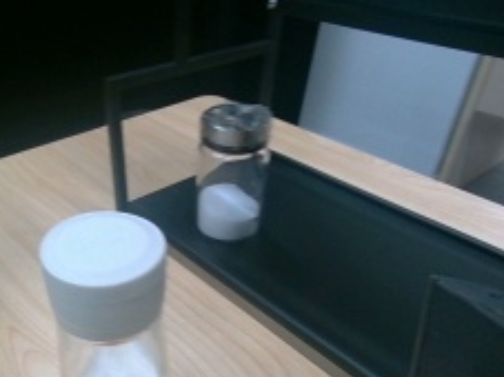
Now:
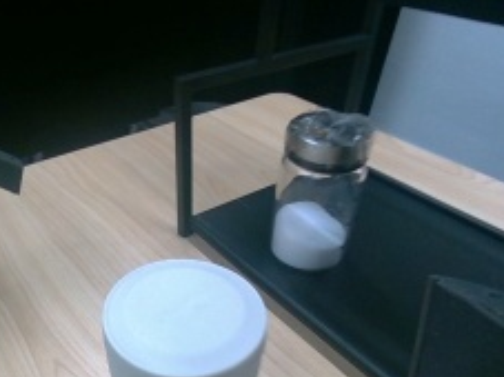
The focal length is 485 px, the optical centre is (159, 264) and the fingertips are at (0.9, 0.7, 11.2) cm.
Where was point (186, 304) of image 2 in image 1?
[104, 238]
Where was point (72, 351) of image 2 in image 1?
[24, 318]
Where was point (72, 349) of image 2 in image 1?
[24, 317]
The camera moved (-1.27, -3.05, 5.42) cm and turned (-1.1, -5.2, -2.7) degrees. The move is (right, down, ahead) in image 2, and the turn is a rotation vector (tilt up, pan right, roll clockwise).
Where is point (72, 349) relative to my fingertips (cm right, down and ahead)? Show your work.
Match in image 1: (24, 317)
Lens distortion: small
Corrected for the turn = (24, 317) rotated by (1.1, 5.2, 2.7) degrees = (69, 301)
Shift in y = 301 - 349 = -48 px
Pixels from centre = 301 - 264 = 37 px
Depth = (focal length · move down - pixels from centre · move ahead) / shift = (485 · (-3.05) - 37 · 5.42) / (-48) = (-1479.25 - 200.54) / (-48) = -1679.79 / (-48) = 35.0 cm
Right of the camera = (x - centre x) · depth / focal length = (72 - 159) · 35.0 / 485 = -6.3 cm
Down from the camera = (y - centre y) · depth / focal length = (349 - 264) · 35.0 / 485 = 6.1 cm
Offset = (right, down, depth) - fingertips = (-6.3, 6.1, 35.0) - (0.9, 0.7, 11.2) = (-7.2, 5.4, 23.8) cm
Would the fingertips close on that exact spot? no
